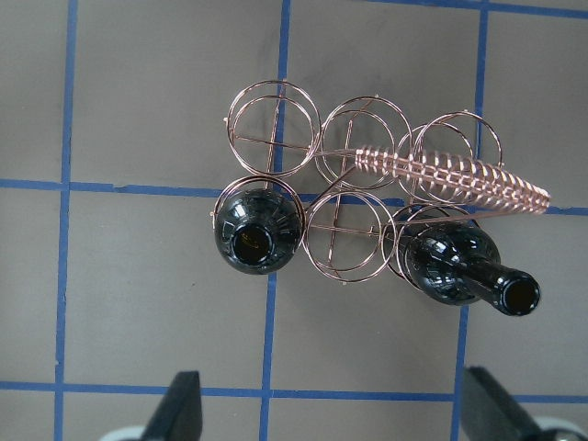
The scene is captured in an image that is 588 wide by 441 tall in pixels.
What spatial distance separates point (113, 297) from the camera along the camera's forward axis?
0.497 m

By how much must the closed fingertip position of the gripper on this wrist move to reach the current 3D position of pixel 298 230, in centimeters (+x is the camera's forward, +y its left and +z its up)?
(19.7, 1.2, 5.0)

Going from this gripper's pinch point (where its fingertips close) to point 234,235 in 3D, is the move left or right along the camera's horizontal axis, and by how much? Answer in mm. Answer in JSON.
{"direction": "left", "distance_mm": 49}

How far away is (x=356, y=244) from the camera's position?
1.665 ft

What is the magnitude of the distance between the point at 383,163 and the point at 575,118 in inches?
17.59

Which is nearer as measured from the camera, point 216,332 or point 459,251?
point 459,251

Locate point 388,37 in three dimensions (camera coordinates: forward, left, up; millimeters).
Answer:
(497, -104, 212)

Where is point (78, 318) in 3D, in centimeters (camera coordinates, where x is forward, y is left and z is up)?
(49.6, 25.9, -11.8)

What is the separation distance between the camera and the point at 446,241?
34.9 cm

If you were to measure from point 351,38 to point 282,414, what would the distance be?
0.456 metres

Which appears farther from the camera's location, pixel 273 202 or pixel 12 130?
pixel 12 130

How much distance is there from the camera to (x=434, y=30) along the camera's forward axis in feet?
1.638

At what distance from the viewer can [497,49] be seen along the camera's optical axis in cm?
50.4

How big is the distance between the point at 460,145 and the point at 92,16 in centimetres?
45.2

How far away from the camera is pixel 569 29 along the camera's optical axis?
19.95 inches

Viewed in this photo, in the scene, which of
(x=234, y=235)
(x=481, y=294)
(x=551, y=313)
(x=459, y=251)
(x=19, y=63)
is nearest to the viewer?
(x=234, y=235)

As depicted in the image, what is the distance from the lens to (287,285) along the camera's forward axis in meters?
0.507

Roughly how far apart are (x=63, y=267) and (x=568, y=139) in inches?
24.44

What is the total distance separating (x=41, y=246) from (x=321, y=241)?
32.4cm

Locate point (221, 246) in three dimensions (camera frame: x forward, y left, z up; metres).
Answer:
(0.339, 0.062, -0.023)

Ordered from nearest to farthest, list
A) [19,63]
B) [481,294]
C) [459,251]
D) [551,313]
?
[481,294] → [459,251] → [19,63] → [551,313]

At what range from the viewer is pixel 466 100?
0.506 m

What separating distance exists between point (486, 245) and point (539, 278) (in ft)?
0.788

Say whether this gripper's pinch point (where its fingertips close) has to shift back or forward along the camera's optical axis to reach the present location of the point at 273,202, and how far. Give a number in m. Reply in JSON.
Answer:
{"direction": "forward", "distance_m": 0.180}

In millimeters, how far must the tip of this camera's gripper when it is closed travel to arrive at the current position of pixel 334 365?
375

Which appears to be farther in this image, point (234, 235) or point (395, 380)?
point (395, 380)

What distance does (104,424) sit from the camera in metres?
0.504
